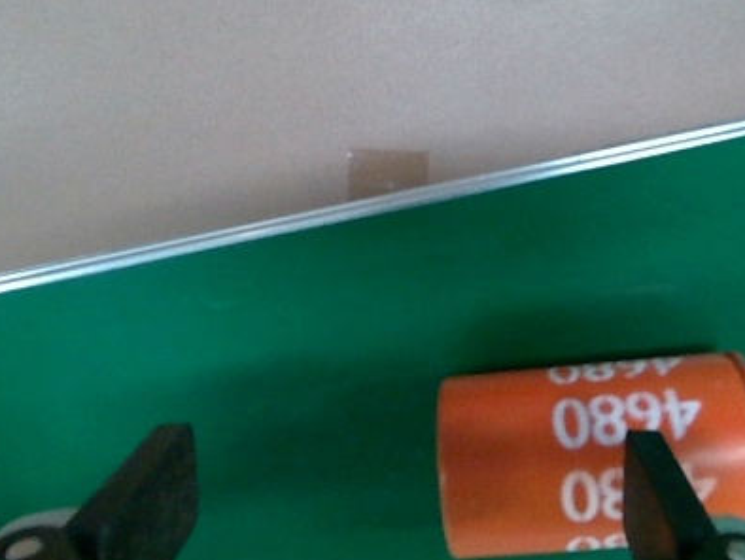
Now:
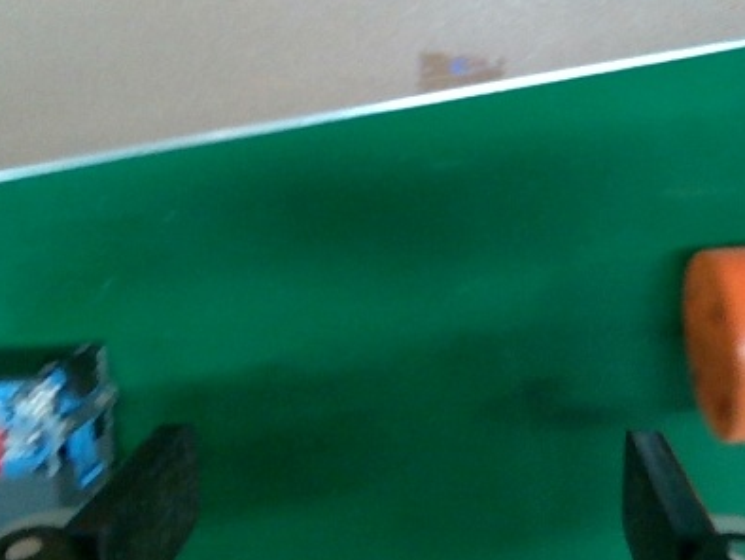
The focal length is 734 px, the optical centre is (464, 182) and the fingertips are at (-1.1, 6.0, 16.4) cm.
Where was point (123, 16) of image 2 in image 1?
[78, 122]
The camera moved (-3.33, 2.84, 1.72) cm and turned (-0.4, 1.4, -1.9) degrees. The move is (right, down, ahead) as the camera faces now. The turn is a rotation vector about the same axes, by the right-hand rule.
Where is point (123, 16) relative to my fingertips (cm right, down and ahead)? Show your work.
Same point in image 1: (78, 122)
Lens distortion: small
Without the rotation = (78, 122) rotated by (0.4, -1.4, 1.9) degrees = (57, 103)
Disparity in y = 103 − 16 = 87 px
Pixels from centre = 103 − 182 = -79 px
Depth = (focal length × move down − pixels from centre × move ahead) / disparity = (734 × 2.84 − (-79) × 1.72) / 87 = (2084.56 − (-135.88)) / 87 = 2220.44 / 87 = 25.5 cm
Right of the camera = (x − centre x) × depth / focal length = (123 − 464) × 25.5 / 734 = -11.8 cm
Down from the camera = (y − centre y) × depth / focal length = (16 − 182) × 25.5 / 734 = -5.8 cm
Offset = (right, down, depth) − fingertips = (-11.8, -5.8, 25.5) − (-1.1, 6.0, 16.4) = (-10.7, -11.8, 9.1) cm
If I closed now, would that point be between the fingertips? no
